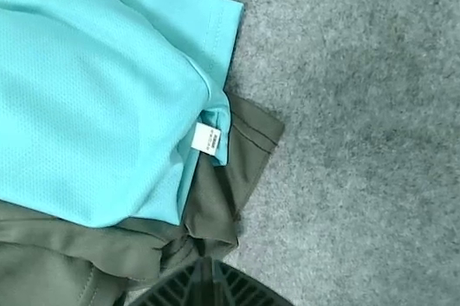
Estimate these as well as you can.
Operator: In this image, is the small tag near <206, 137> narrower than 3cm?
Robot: yes
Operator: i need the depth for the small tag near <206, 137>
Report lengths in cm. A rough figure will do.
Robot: 19cm
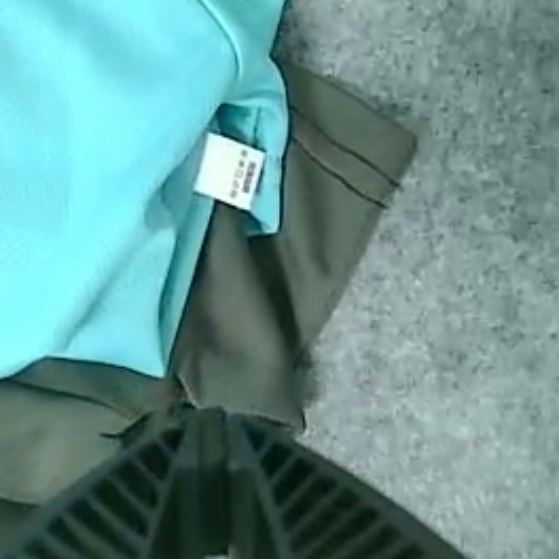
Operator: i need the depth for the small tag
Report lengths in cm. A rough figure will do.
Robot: 20cm
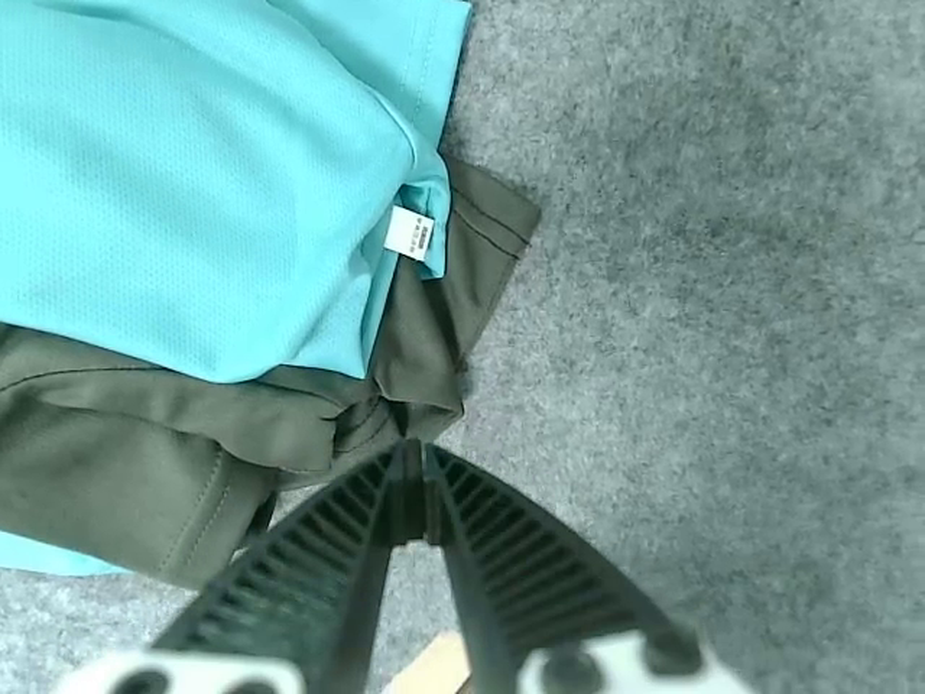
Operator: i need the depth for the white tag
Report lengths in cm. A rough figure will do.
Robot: 19cm
